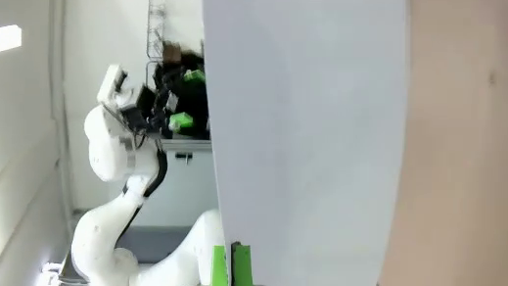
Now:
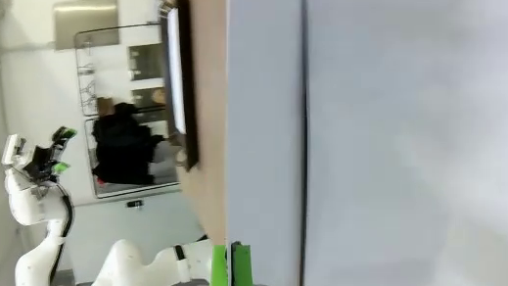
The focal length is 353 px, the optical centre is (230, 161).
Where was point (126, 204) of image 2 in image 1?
[176, 154]
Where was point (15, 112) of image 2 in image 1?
[75, 42]
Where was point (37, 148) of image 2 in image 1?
[145, 89]
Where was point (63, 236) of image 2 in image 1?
[143, 196]
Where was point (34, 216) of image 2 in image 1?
[119, 170]
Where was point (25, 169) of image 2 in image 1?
[121, 112]
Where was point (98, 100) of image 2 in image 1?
[165, 44]
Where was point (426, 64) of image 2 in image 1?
out of view
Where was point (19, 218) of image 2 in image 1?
[99, 169]
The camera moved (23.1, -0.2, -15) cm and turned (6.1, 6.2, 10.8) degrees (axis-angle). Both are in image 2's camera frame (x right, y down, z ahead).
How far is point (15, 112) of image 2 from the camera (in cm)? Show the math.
Match in image 1: (75, 42)
Lens distortion: too large to triangulate
Depth by eye ≈ 383.2 cm
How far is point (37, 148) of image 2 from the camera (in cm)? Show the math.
Match in image 1: (145, 89)
Lens distortion: too large to triangulate
Depth by eye ≈ 79.2 cm
